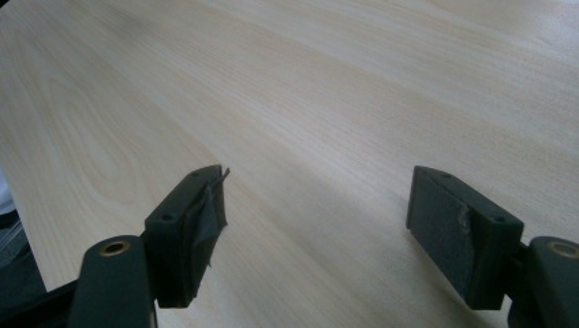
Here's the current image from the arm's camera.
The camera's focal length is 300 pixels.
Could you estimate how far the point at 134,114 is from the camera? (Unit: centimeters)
19.7 cm.
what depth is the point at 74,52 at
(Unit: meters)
It's roughly 0.262 m from the lens.
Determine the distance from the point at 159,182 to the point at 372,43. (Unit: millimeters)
Around 138 mm, point to point.
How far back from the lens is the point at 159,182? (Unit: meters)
It's roughly 0.164 m from the lens.
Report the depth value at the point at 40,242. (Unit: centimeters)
Estimated at 17.3 cm.
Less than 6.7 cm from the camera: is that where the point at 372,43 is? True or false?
false
